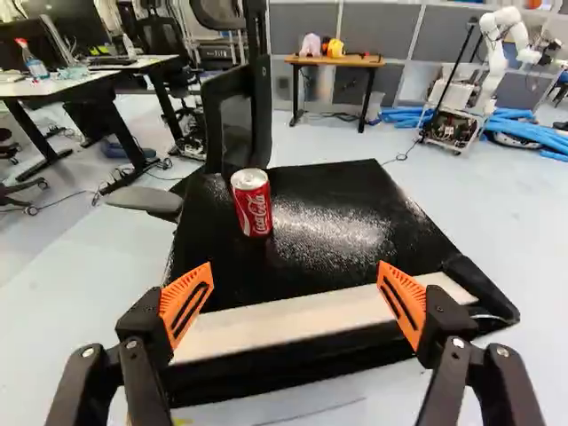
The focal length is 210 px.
Operator: Can u tell how long the red can is
Use centimetres. Digits only.
Robot: 12.4
Operator: Can you estimate how wide the red can actually is (centimetres)? Digits only.
Robot: 5.8
